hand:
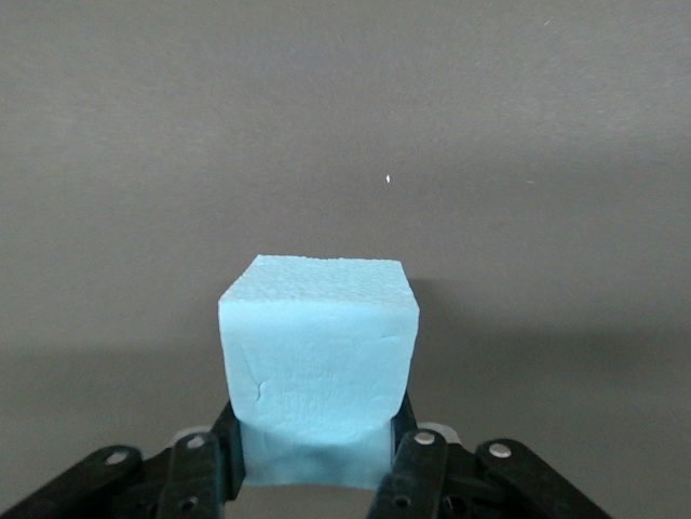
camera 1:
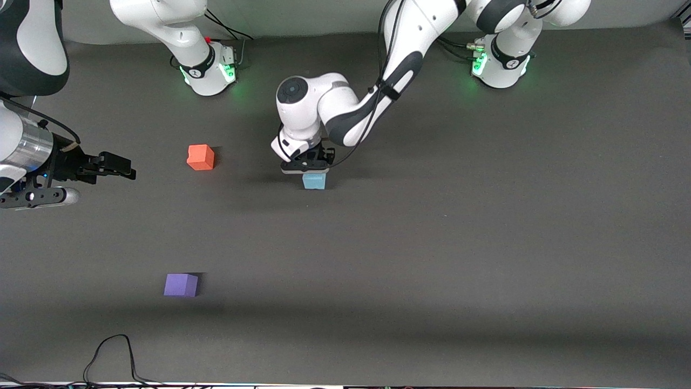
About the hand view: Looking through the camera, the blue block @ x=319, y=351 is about 12 centimetres away.
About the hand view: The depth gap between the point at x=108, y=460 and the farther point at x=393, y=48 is 11 centimetres.
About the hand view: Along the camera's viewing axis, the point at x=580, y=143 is 21 centimetres out.
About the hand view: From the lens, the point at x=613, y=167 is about 22 centimetres away.
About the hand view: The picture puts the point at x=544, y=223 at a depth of 22 centimetres.
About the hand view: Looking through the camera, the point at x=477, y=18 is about 21 centimetres away.
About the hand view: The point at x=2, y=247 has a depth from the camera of 22 centimetres.
